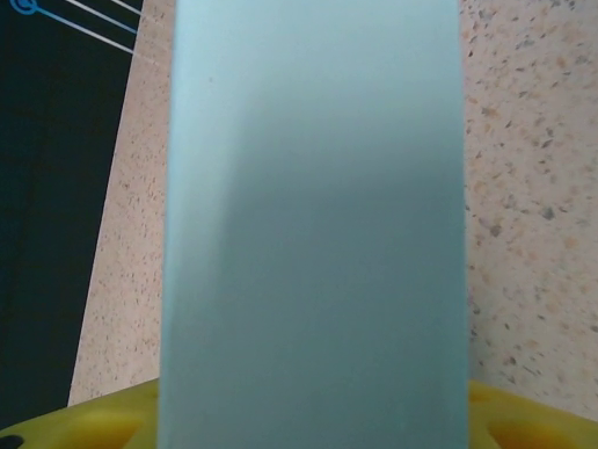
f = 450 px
- At what distance from the camera does the paper box seen at (x=311, y=217) appear?
- Roughly 0.059 metres from the viewpoint.
- Identify the one closer to the camera: the surface at (x=434, y=86) or the surface at (x=28, y=226).
- That would be the surface at (x=434, y=86).
- Camera-to-surface at (x=63, y=130) range?
- Depth: 0.361 metres.
